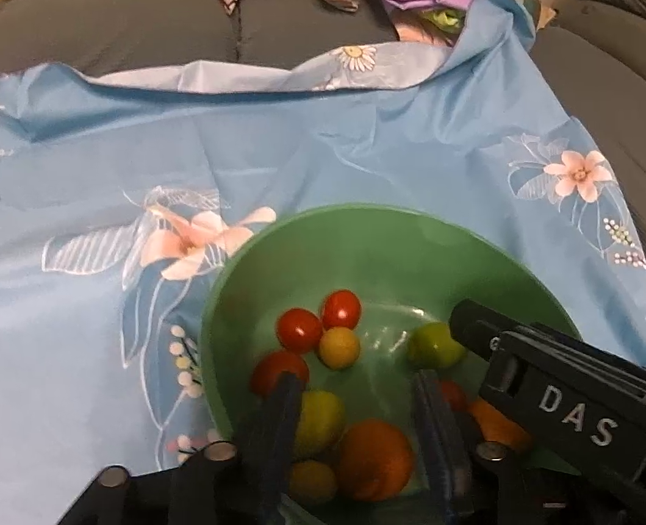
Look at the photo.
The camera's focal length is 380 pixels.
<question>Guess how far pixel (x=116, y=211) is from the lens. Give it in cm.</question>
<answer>Approximately 29.5 cm.</answer>
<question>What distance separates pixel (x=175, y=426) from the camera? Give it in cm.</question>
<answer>Approximately 16.5 cm.</answer>
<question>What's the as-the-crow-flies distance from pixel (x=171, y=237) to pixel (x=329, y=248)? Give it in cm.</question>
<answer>Approximately 11.1 cm.</answer>
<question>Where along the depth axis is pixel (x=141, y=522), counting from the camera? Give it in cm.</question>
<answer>Approximately 6.2 cm.</answer>
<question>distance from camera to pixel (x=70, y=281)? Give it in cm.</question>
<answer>Approximately 22.4 cm.</answer>
